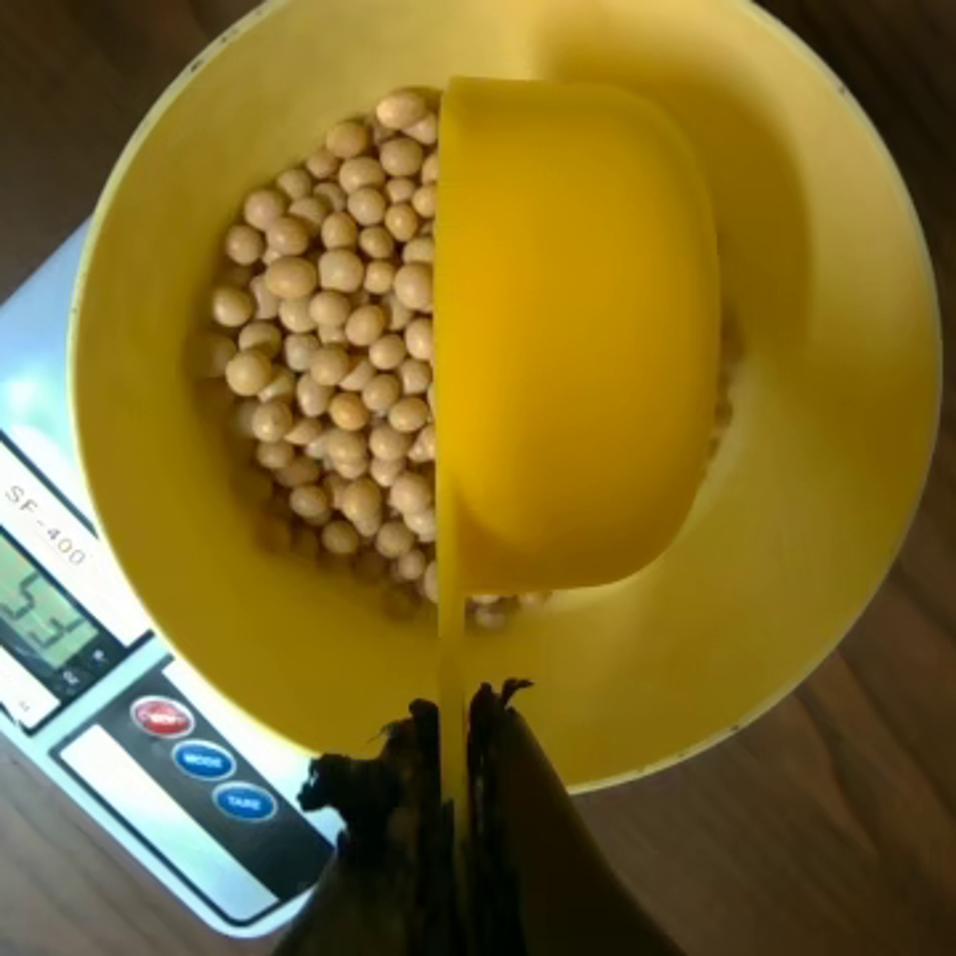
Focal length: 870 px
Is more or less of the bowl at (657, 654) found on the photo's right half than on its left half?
more

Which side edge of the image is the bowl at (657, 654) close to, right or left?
right

